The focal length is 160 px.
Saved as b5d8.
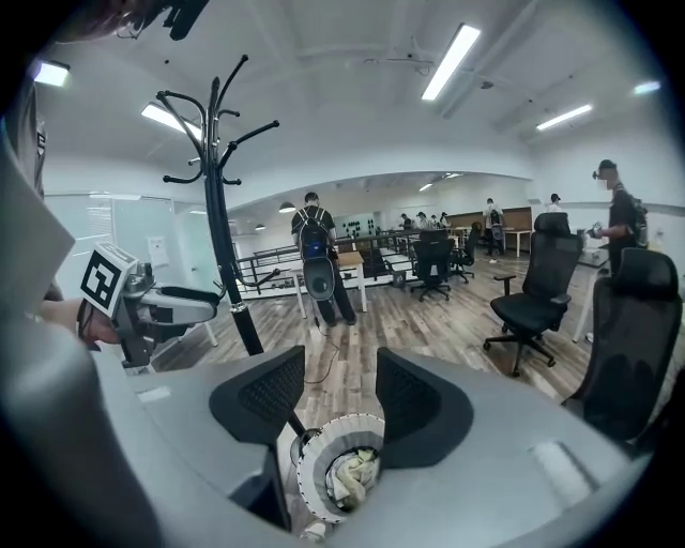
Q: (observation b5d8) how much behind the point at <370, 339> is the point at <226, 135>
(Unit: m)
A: 0.47 metres
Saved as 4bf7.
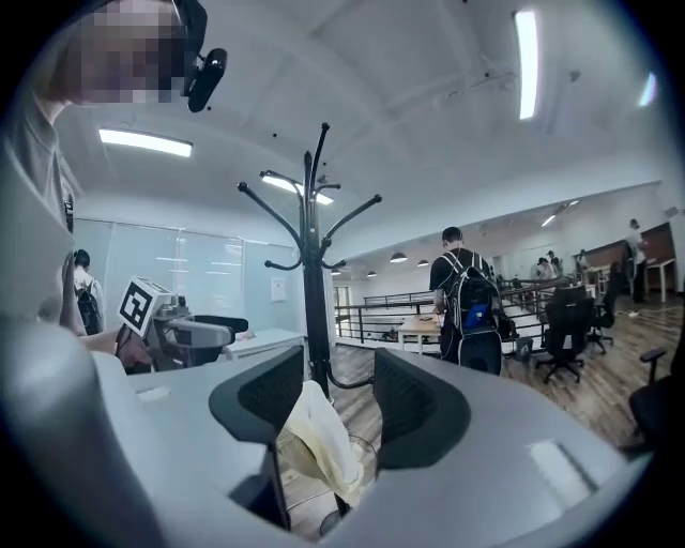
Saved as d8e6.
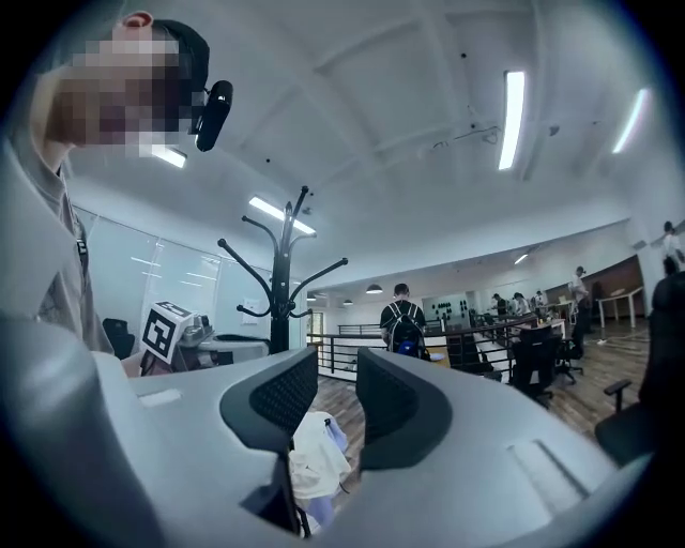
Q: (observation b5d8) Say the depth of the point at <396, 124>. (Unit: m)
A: 2.39 metres
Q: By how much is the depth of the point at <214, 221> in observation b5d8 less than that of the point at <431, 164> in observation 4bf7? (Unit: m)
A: 2.17 metres
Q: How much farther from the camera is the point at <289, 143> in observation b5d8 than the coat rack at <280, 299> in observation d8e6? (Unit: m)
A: 2.12 metres
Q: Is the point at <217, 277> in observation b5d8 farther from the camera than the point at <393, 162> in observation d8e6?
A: Yes
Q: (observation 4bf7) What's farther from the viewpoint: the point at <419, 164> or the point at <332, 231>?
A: The point at <419, 164>
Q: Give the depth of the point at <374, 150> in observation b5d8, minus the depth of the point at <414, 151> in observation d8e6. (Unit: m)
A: 0.50 metres
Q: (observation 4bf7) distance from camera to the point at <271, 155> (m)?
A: 2.22 metres
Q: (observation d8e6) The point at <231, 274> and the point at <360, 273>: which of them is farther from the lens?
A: The point at <360, 273>
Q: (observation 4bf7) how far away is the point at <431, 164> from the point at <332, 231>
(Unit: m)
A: 3.32 metres
